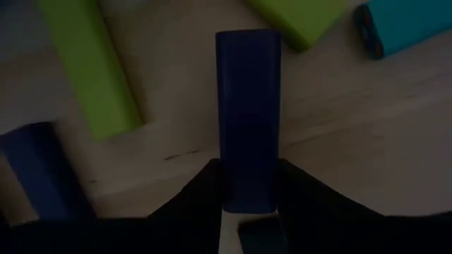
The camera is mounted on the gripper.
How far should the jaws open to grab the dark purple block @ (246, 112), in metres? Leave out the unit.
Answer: 0.024
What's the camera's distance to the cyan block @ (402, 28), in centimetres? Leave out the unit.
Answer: 9.7
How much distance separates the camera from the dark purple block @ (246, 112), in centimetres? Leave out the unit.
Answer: 8.9
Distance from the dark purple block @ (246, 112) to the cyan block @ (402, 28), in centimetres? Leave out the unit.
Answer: 7.7
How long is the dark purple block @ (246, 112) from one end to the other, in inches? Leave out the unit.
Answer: 2.9
